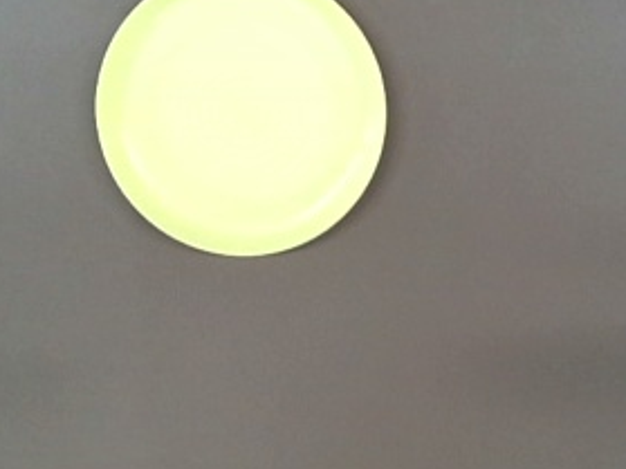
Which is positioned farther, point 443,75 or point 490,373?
point 490,373

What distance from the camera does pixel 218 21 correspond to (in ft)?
1.82

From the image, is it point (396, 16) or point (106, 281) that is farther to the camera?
point (106, 281)

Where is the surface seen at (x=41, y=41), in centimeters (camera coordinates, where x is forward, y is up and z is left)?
(56.7, 12.5, 17.5)

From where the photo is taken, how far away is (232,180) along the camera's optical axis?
577 mm

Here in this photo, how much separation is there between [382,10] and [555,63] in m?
0.12

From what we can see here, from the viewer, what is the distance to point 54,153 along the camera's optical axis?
0.58 metres

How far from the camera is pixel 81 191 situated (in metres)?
0.59

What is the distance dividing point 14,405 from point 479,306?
0.33m

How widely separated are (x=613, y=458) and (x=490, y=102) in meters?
0.27

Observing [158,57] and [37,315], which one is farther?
[37,315]

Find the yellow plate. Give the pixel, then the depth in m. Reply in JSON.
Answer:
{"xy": [238, 111], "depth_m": 0.568}

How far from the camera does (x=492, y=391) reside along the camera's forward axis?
1.981 feet

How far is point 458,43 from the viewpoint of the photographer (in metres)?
0.56

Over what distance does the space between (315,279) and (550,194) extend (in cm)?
16.8

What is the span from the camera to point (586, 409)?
0.60 m

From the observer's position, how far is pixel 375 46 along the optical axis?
560mm

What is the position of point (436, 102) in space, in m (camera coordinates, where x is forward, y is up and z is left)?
(0.566, 0.087, -0.081)
